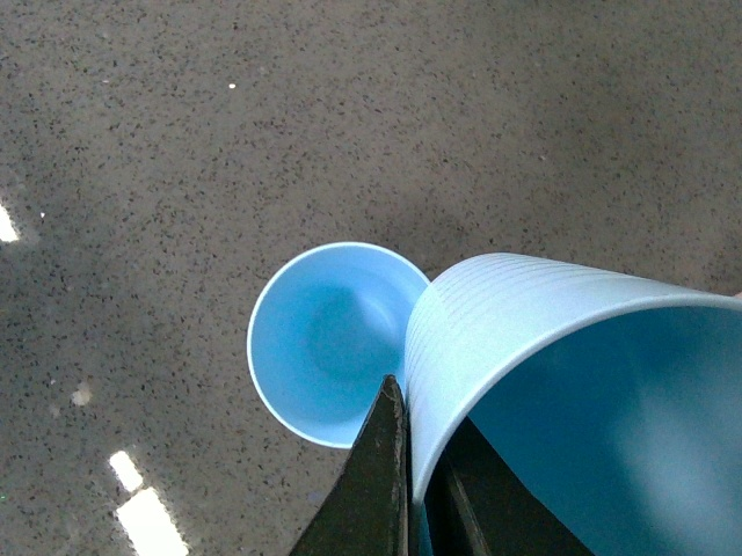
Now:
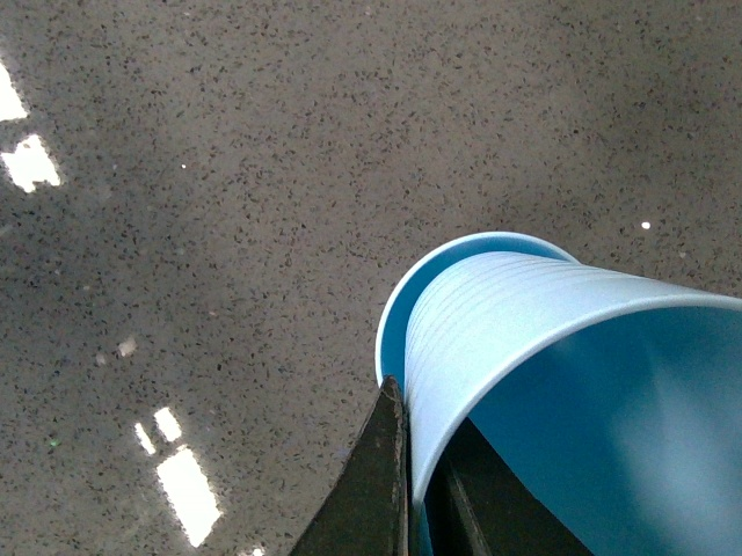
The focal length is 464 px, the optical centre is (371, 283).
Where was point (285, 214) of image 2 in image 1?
[198, 247]
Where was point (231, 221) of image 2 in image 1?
[149, 256]
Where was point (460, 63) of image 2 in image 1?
[343, 109]
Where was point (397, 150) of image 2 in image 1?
[293, 185]
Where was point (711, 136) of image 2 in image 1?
[560, 157]
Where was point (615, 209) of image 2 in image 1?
[485, 223]
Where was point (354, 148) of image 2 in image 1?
[255, 186]
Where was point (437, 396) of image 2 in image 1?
on the gripper
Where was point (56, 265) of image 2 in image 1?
out of view
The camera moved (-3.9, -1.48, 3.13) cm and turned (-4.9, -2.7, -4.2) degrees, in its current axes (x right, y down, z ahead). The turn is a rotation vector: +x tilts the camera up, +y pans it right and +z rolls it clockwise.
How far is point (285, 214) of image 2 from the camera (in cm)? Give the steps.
Match in image 1: (198, 247)
Lens distortion: small
Without the rotation = (198, 247) rotated by (4.9, 2.7, 4.2) degrees = (225, 196)
Parallax in x = 225 − 285 = -60 px
Pixels from centre = 225 − 371 = -146 px
Depth = (focal length × move right − pixels from centre × move ahead) ÷ parallax = (464 × (-3.9) − (-146) × 3.13) ÷ (-60) = (-1809.6 − (-456.98)) ÷ (-60) = -1352.62 ÷ (-60) = 22.5 cm
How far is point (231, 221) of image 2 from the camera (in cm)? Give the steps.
Match in image 1: (149, 256)
Lens distortion: small
Without the rotation = (149, 256) rotated by (4.9, 2.7, 4.2) degrees = (177, 202)
Parallax in x = 177 − 231 = -54 px
Pixels from centre = 177 − 371 = -194 px
Depth = (focal length × move right − pixels from centre × move ahead) ÷ parallax = (464 × (-3.9) − (-194) × 3.13) ÷ (-54) = (-1809.6 − (-607.22)) ÷ (-54) = -1202.38 ÷ (-54) = 22.3 cm
